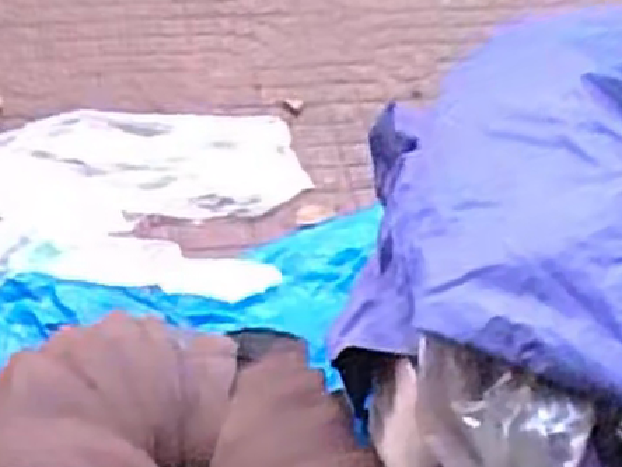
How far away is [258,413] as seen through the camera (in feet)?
2.548

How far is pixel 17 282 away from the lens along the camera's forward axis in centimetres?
104.0

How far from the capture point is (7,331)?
3.401 ft

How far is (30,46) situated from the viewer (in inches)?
54.49

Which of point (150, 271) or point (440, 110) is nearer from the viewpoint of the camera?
point (440, 110)

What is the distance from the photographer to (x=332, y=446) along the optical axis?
0.764 m

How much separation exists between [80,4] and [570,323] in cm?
101.5

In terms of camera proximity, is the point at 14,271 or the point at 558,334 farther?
the point at 14,271

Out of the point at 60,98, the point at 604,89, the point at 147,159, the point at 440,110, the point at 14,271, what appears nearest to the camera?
the point at 604,89

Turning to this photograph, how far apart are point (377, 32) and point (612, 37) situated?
2.545 ft

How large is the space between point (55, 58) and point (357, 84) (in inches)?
15.94

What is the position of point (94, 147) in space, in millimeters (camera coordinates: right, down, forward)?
(-250, -99, 1160)

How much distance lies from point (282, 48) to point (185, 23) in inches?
5.75

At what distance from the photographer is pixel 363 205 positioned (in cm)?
117.0

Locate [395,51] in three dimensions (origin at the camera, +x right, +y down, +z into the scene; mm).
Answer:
(124, -266, 1475)

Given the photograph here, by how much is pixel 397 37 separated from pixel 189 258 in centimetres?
57.7

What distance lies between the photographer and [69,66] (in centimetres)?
132.7

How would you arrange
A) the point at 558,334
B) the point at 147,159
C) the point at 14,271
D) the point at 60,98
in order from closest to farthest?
the point at 558,334
the point at 14,271
the point at 147,159
the point at 60,98

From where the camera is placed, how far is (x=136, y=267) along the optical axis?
1.092 metres

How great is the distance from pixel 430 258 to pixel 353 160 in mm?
602

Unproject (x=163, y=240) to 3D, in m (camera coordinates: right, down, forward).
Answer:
(-0.166, 0.008, 1.131)

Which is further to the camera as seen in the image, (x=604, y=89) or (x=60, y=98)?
(x=60, y=98)

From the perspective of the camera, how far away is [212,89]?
131.5 cm
